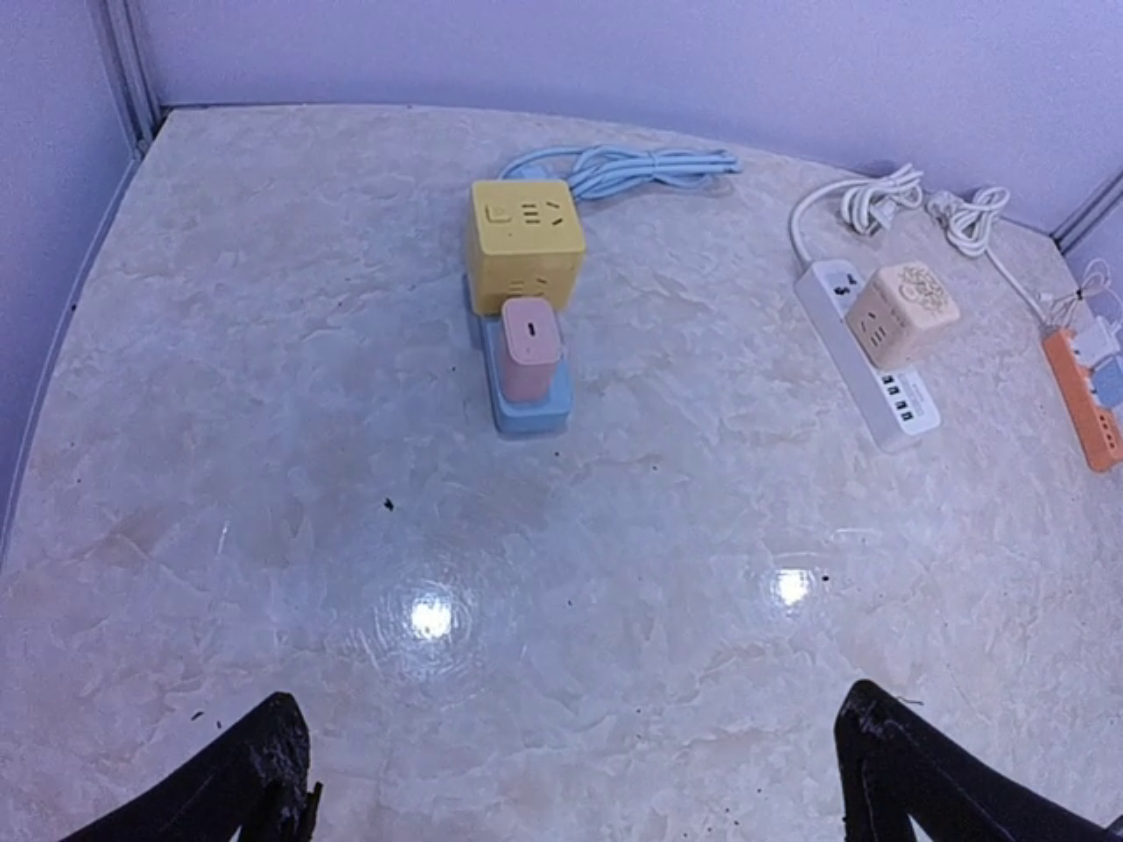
To grasp the pink plug, what opening width is needed?
A) 3.0 cm B) 6.5 cm
A)
Which is at a greater distance from the camera, the pink plug or the beige cube at pixel (902, 311)?
A) the pink plug B) the beige cube
B)
What is the longest measurement of the pink plug?
A) 5.6 cm B) 3.8 cm
A)
